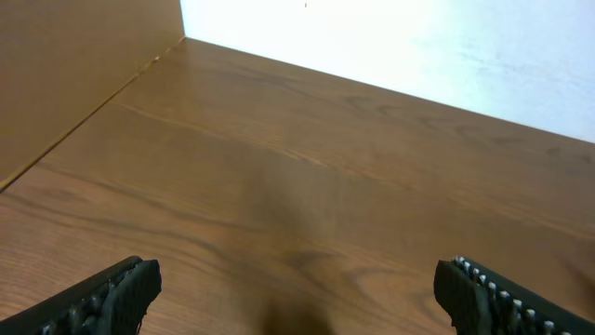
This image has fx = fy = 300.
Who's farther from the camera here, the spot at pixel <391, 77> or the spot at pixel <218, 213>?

The spot at pixel <391, 77>.

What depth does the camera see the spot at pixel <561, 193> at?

Approximately 671 millimetres.

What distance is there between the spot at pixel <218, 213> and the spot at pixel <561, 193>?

Approximately 744 millimetres.

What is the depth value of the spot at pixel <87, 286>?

Approximately 69 millimetres.

